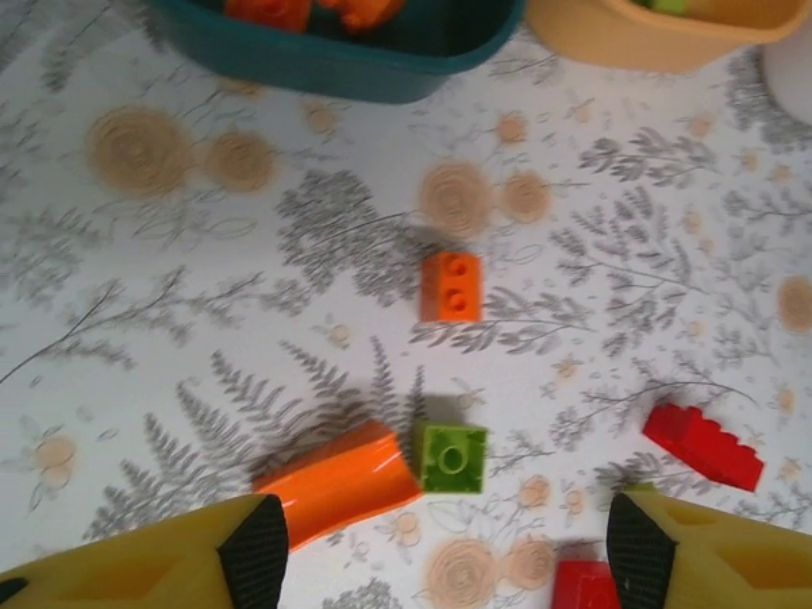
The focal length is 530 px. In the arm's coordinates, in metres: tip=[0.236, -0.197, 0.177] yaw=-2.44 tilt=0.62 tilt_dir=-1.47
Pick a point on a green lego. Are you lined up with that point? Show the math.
Green lego: pixel (453, 455)
Where the gripper would land if lowered vertically: (314, 416)
Gap right in the picture ~ 0.063 m
Gap up in the picture ~ -0.020 m
Picture right, in the arm's axes = (cos(yaw), sin(yaw)) = (cos(-2.44), sin(-2.44)) = (-0.764, -0.645)
Picture up, in the arm's axes = (-sin(yaw), cos(yaw)) = (0.645, -0.764)
Move = gap right * picture right + gap up * picture up = 0.063 * (-0.764, -0.645) + (-0.020) * (0.645, -0.764) = (-0.061, -0.025) m
New position = tip + move = (0.236, -0.197) + (-0.061, -0.025) = (0.175, -0.222) m
Length of the move = sqrt((-0.061)**2 + (-0.025)**2) = 0.066 m
Lined up (within 0.02 m)? 0.066 >= 0.02, so no
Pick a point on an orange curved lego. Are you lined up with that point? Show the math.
Orange curved lego: pixel (338, 482)
Where the gripper would land if lowered vertically: (314, 416)
Gap right in the picture ~ 0.007 m
Gap up in the picture ~ -0.027 m
Picture right, in the arm's axes = (cos(yaw), sin(yaw)) = (cos(-2.44), sin(-2.44)) = (-0.764, -0.645)
Picture up, in the arm's axes = (-sin(yaw), cos(yaw)) = (0.645, -0.764)
Move = gap right * picture right + gap up * picture up = 0.007 * (-0.764, -0.645) + (-0.027) * (0.645, -0.764) = (-0.023, 0.016) m
New position = tip + move = (0.236, -0.197) + (-0.023, 0.016) = (0.213, -0.181) m
Length of the move = sqrt((-0.023)**2 + 0.016**2) = 0.028 m
Lined up (within 0.02 m)? 0.028 >= 0.02, so no
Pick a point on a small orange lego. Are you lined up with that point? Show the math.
Small orange lego: pixel (450, 286)
Where the gripper would land if lowered vertically: (314, 416)
Gap right in the picture ~ 0.058 m
Gap up in the picture ~ 0.060 m
Picture right, in the arm's axes = (cos(yaw), sin(yaw)) = (cos(-2.44), sin(-2.44)) = (-0.764, -0.645)
Picture up, in the arm's axes = (-sin(yaw), cos(yaw)) = (0.645, -0.764)
Move = gap right * picture right + gap up * picture up = 0.058 * (-0.764, -0.645) + 0.060 * (0.645, -0.764) = (-0.006, -0.083) m
New position = tip + move = (0.236, -0.197) + (-0.006, -0.083) = (0.230, -0.280) m
Length of the move = sqrt((-0.006)**2 + (-0.083)**2) = 0.083 m
Lined up (within 0.02 m)? 0.083 >= 0.02, so no
